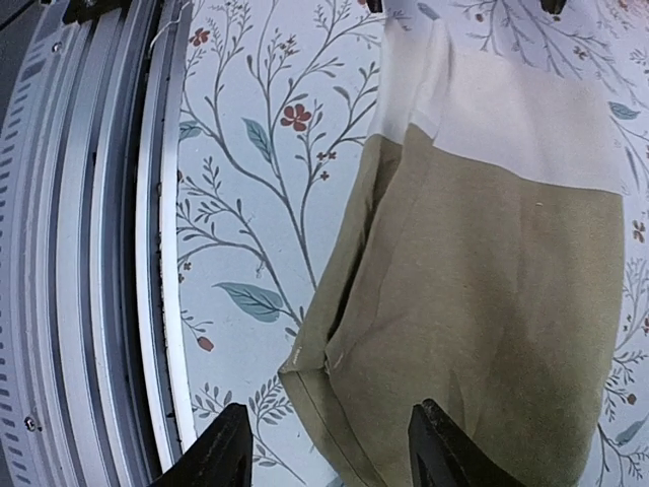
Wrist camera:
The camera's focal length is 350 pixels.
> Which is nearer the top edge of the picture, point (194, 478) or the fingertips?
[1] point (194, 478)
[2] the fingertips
[2]
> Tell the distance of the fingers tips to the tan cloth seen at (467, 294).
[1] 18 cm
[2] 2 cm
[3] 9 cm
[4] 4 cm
[3]
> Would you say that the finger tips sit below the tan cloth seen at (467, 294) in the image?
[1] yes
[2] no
[1]
